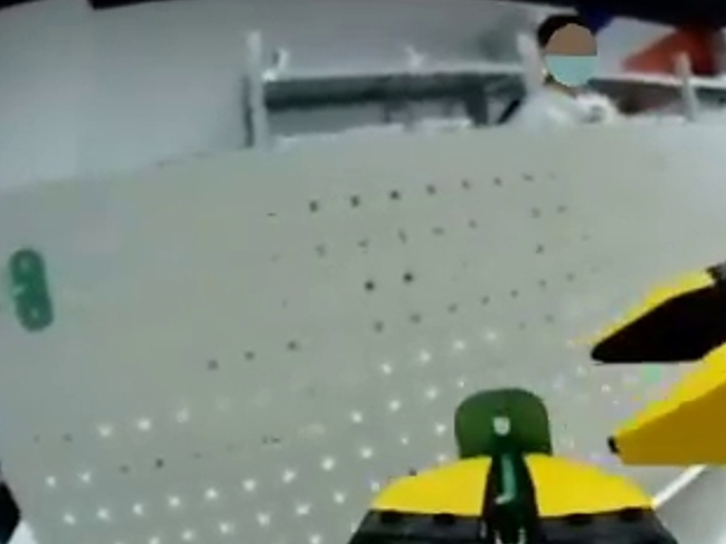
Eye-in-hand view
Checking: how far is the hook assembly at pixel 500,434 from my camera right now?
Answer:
0.4 ft
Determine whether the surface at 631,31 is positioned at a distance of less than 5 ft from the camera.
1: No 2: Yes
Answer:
1: No
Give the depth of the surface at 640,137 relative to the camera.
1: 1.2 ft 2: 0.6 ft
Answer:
1: 1.2 ft
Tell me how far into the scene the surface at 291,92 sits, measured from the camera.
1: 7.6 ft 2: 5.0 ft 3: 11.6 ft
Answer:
1: 7.6 ft
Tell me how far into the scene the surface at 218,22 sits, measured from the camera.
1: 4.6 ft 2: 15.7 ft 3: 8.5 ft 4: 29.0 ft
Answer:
3: 8.5 ft
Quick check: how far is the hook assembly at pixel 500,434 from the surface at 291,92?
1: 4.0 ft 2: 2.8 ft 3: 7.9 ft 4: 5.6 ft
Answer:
3: 7.9 ft
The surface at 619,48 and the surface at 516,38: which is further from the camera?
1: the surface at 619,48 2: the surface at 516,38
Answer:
1: the surface at 619,48
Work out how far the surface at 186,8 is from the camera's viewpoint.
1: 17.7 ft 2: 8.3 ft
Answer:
2: 8.3 ft
